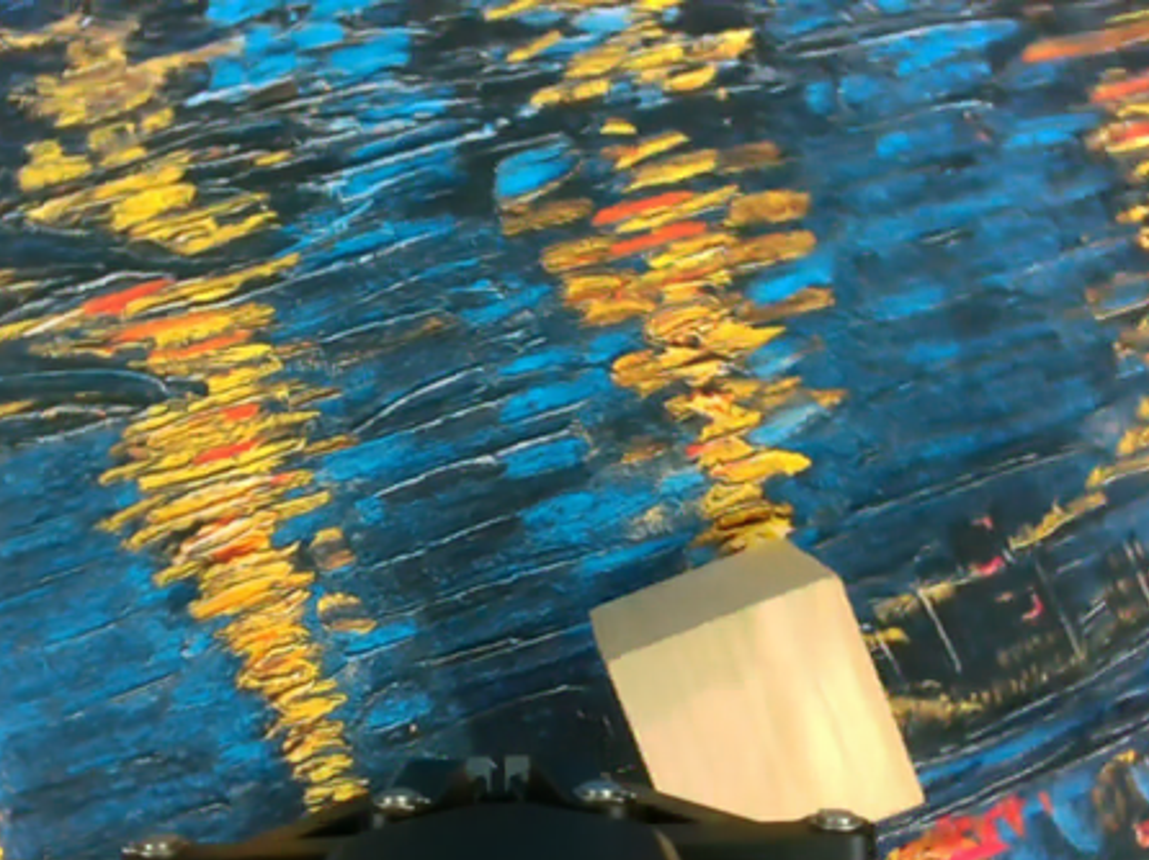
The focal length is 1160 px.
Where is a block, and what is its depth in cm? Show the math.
Pixel: (735, 652)
Edge pixels: (641, 750), (871, 662)
Apparent span = √((871 − 641)² + (750 − 662)²) = 246 px
Real span ≈ 5.9 cm
Distance from the camera = focal length × real span ÷ apparent span = 1160 × 5.9 ÷ 246 = 27.8 cm
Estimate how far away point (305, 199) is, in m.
0.33
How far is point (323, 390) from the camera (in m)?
0.33
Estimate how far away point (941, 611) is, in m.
0.34
